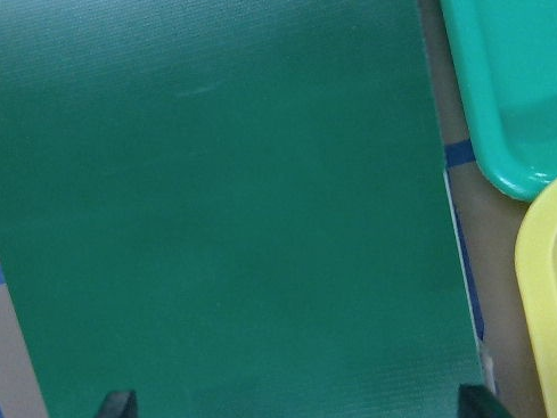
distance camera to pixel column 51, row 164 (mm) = 169
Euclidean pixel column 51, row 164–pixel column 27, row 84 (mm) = 26
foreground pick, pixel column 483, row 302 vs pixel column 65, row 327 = pixel column 65, row 327
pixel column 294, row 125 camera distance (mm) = 166
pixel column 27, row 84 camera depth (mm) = 165
